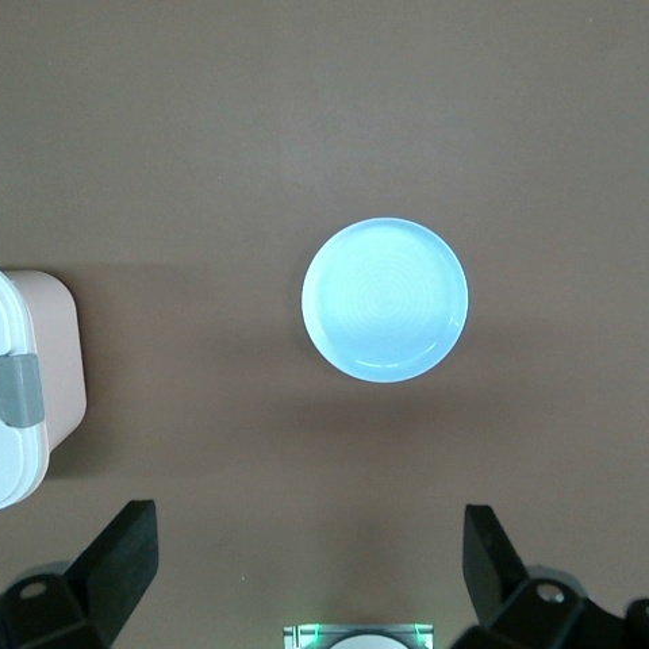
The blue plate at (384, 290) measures 0.18 m across.
